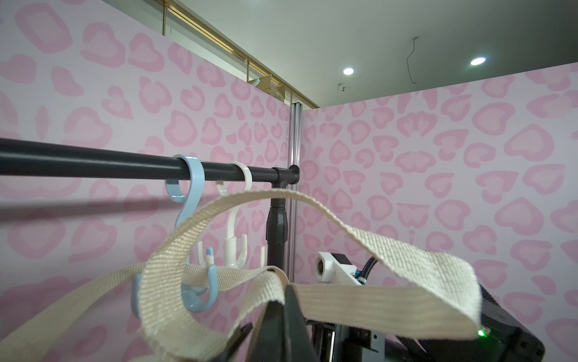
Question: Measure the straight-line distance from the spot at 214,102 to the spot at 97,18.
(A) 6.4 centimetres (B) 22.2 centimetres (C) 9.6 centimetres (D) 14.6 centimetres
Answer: B

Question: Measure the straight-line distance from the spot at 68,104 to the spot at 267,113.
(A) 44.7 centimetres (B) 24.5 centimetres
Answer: A

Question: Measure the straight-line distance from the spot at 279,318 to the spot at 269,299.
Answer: 0.9 centimetres.

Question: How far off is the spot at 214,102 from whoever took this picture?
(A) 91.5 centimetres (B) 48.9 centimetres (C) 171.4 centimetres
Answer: B

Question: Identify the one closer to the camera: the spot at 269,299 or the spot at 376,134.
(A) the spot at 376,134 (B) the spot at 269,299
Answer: B

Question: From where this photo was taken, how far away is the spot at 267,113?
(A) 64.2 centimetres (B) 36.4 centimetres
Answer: A

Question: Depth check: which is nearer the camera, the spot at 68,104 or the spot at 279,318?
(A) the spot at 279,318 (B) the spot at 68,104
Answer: A

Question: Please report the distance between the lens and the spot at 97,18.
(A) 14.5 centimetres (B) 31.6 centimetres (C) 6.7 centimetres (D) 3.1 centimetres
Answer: B

